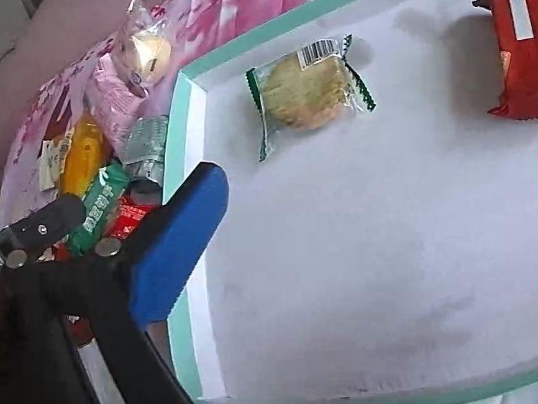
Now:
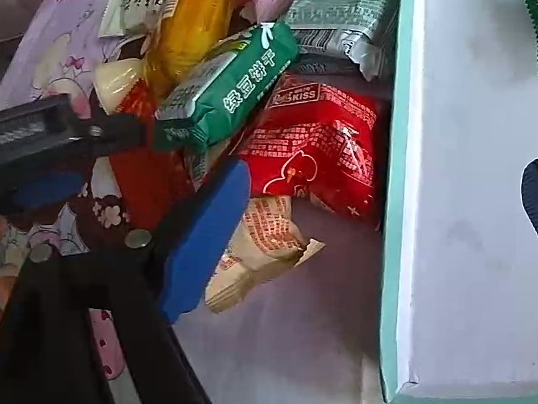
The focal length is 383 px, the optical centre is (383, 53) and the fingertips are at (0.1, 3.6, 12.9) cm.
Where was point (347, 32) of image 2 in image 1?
[146, 161]
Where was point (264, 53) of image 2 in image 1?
[104, 188]
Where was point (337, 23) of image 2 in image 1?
[143, 156]
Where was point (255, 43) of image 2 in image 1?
[96, 184]
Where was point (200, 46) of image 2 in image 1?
[84, 189]
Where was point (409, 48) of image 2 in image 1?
[174, 165]
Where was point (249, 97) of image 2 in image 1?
[100, 219]
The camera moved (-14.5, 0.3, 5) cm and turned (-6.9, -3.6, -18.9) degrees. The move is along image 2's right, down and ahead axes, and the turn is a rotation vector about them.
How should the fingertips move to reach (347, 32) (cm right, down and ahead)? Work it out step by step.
Same point in image 1: (146, 161)
Lens distortion: too large to triangulate
Depth by eye ≈ 19.0 cm
Right of the camera = (x - centre x) · depth / focal length = (347 - 383) · 19.0 / 383 = -1.8 cm
Down from the camera = (y - centre y) · depth / focal length = (32 - 53) · 19.0 / 383 = -1.0 cm
From the fingertips = (right, down, depth) - fingertips = (-1.8, -1.0, 19.0) - (0.1, 3.6, 12.9) = (-1.9, -4.6, 6.1) cm
If I closed now, would that point be between the fingertips? no
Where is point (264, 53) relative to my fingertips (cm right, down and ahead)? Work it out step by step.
Same point in image 1: (104, 188)
Lens distortion: too large to triangulate
Depth by eye ≈ 17.5 cm
Right of the camera ≈ -5.6 cm
Down from the camera ≈ 0.0 cm
From the fingertips = (right, down, depth) - fingertips = (-5.6, 0.0, 17.5) - (0.1, 3.6, 12.9) = (-5.7, -3.6, 4.6) cm
If I closed now, would that point be between the fingertips? no
